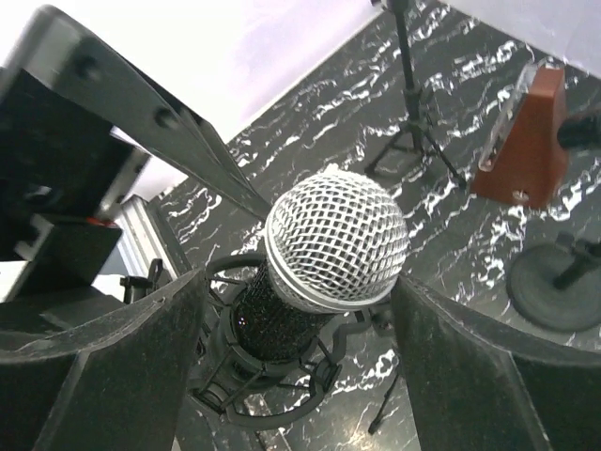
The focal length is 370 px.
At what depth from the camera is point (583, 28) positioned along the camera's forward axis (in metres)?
0.532

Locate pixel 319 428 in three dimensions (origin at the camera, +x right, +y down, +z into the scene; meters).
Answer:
(0.026, 0.277, 0.508)

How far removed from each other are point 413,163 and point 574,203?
0.231 meters

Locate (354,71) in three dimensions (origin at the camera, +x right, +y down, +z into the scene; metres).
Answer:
(0.107, -0.315, 0.735)

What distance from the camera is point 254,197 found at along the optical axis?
17.6 cm

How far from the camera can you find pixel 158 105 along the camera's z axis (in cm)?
14.0

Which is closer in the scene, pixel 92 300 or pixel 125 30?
pixel 92 300

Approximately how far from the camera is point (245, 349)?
0.617ft

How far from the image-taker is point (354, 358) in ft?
1.730

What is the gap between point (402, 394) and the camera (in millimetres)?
488

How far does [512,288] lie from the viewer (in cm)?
47.5

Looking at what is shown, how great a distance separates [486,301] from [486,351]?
18.87 inches

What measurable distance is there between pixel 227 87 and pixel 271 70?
0.104 m

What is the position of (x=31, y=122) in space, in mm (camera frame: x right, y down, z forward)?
(-94, -37, 127)

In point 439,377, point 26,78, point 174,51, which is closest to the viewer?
point 439,377

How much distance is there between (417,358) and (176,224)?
0.703 metres

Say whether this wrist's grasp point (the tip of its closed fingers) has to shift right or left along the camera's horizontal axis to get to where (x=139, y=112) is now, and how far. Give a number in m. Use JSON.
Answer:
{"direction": "left", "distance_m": 0.059}

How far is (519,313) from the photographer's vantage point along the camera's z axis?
18.62 inches

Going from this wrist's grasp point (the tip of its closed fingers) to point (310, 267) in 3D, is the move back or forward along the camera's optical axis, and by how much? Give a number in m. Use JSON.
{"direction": "back", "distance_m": 0.018}

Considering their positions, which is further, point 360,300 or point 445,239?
point 445,239

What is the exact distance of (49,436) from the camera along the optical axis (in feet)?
0.197

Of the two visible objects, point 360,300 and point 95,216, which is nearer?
point 360,300

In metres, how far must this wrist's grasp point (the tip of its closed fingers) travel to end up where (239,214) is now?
0.566

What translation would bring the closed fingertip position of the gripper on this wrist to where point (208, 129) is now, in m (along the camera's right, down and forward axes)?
(-0.049, -0.074, 0.051)

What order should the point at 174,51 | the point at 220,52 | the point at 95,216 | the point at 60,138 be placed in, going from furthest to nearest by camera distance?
1. the point at 220,52
2. the point at 174,51
3. the point at 95,216
4. the point at 60,138

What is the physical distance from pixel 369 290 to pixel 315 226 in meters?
0.030

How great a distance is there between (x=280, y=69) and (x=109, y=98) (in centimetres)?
73.1
